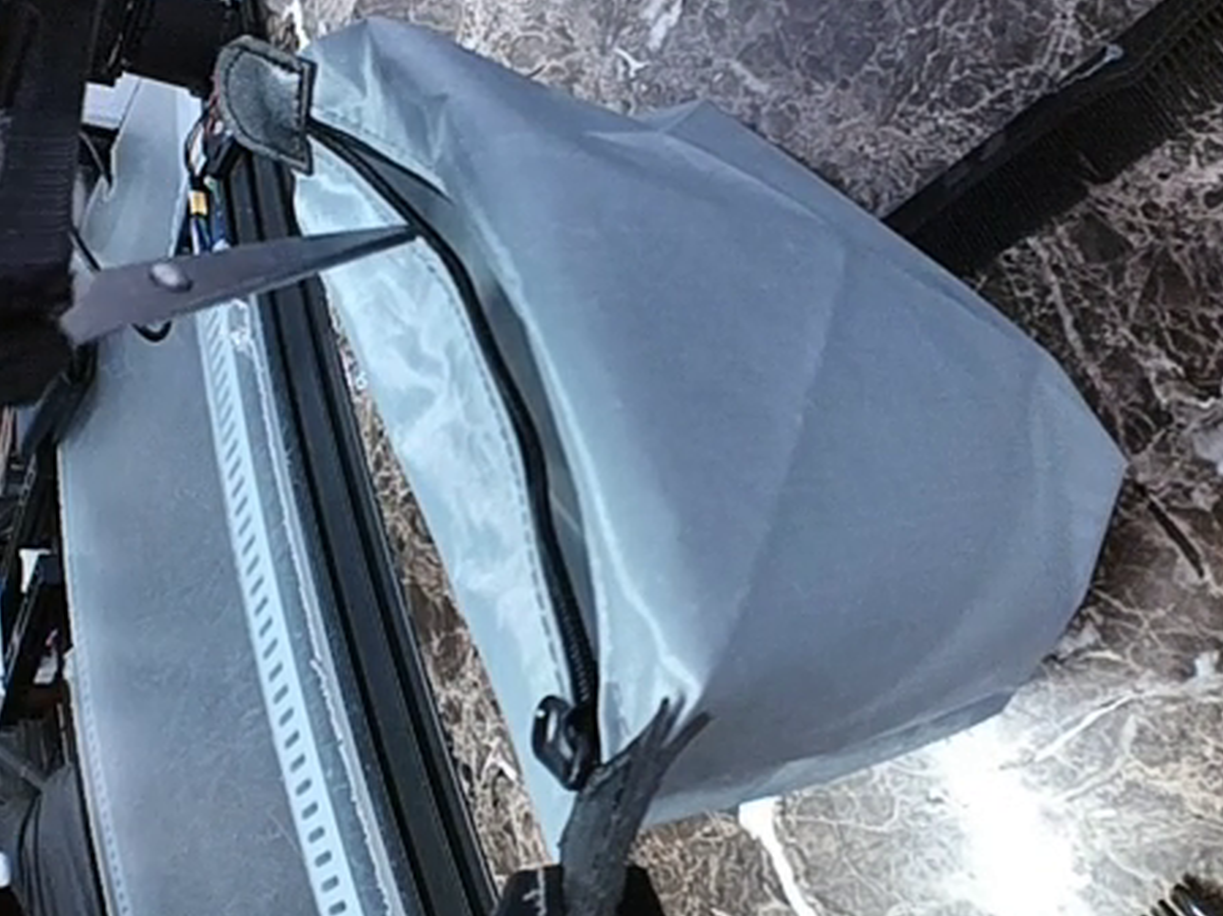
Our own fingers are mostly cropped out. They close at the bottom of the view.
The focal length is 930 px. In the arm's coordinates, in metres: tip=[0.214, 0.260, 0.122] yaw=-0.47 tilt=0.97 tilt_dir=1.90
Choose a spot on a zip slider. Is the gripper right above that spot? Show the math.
Zip slider: pixel (580, 743)
Where the gripper would land: (979, 751)
Offset right in the picture ≈ 0.001 m
Offset up in the picture ≈ 0.018 m
Picture right, in the arm's axes = (cos(yaw), sin(yaw)) = (cos(-0.47), sin(-0.47)) = (0.892, -0.453)
Picture up, in the arm's axes = (-sin(yaw), cos(yaw)) = (0.453, 0.892)
Move = offset right * picture right + offset up * picture up = 0.001 * (0.892, -0.453) + 0.018 * (0.453, 0.892) = (0.009, 0.016) m
Target = tip + move = (0.214, 0.260) + (0.009, 0.016) = (0.223, 0.276) m
Length of the move = sqrt(0.009^2 + 0.016^2) = 0.018 m
Lined up (within 0.02 m)? 0.018 < 0.02, so yes
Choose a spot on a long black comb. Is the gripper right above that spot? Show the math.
Long black comb: pixel (1099, 126)
Where the gripper would land: (979, 751)
Offset right in the picture ≈ 0.038 m
Offset up in the picture ≈ 0.122 m
Picture right, in the arm's axes = (cos(yaw), sin(yaw)) = (cos(-0.47), sin(-0.47)) = (0.892, -0.453)
Picture up, in the arm's axes = (-sin(yaw), cos(yaw)) = (0.453, 0.892)
Move = offset right * picture right + offset up * picture up = 0.038 * (0.892, -0.453) + 0.122 * (0.453, 0.892) = (0.089, 0.092) m
Target = tip + move = (0.214, 0.260) + (0.089, 0.092) = (0.303, 0.352) m
Length of the move = sqrt(0.089^2 + 0.092^2) = 0.128 m
Lined up (within 0.02 m)? 0.128 >= 0.02, so no
